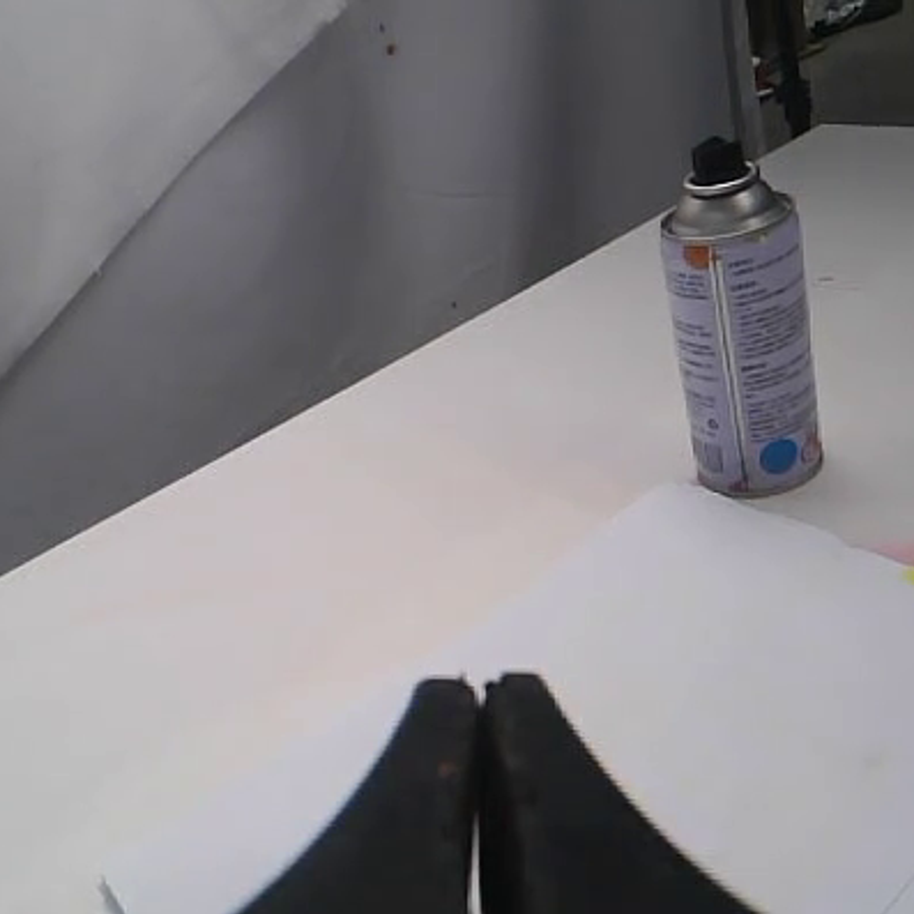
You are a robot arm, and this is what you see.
What's the actual width across the can? Tell me briefly. From the image, the width of the can is estimated at 0.06 m.
The can — depth? Tell me briefly. Seen from the camera, the can lies at a depth of 0.50 m.
From end to end, how long is the can? Tell me briefly. A ruler laid along the can would read about 0.16 m.
How far into the scene is the paper, counting from the camera? Tell me briefly. In this image, the depth of the paper is roughly 0.41 m.
